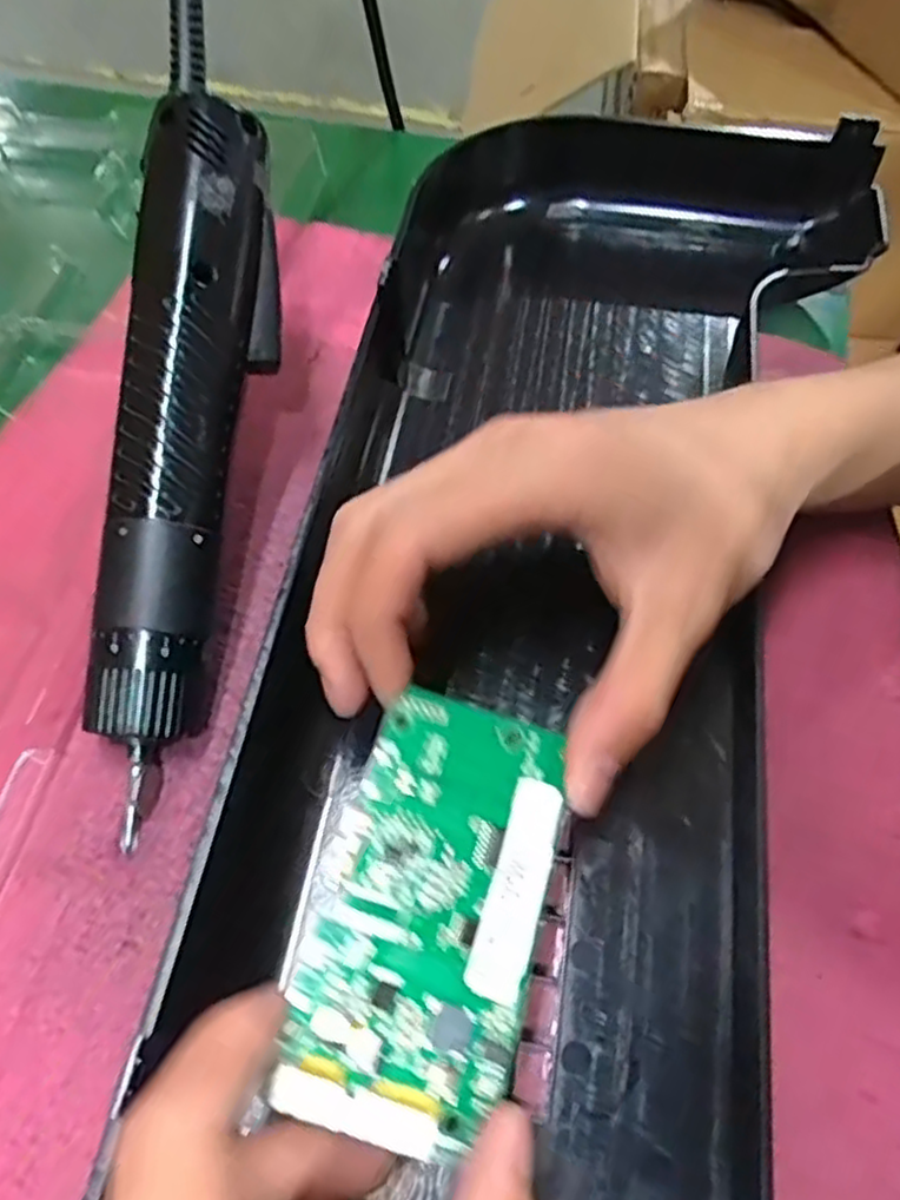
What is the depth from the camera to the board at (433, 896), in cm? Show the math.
Edges: (469, 703), (373, 1145)
Real span across the view: about 10.2 cm
Apparent span = sqrt((469 - 373)^2 + (1145 - 703)^2) = 452 px
Focal length: about 830 px
Distance from the camera = focal length * real span / apparent span = 830 * 10.2 / 452 = 18.7 cm
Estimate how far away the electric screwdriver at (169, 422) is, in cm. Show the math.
Edges: (217, 95), (130, 850)
Real span across the view: about 22.8 cm
Apparent span = sqrt((217 - 130)^2 + (850 - 95)^2) = 760 px
Distance from the camera = focal length * real span / apparent span = 830 * 22.8 / 760 = 24.9 cm
